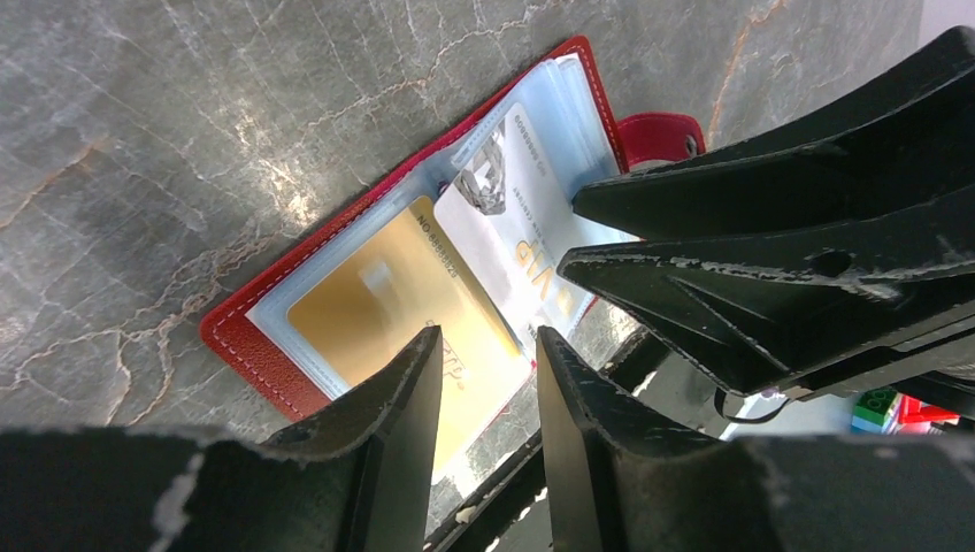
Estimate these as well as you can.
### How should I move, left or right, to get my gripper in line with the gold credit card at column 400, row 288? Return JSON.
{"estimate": "left"}

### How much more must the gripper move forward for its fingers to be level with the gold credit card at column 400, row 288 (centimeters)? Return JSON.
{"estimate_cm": 1.3}

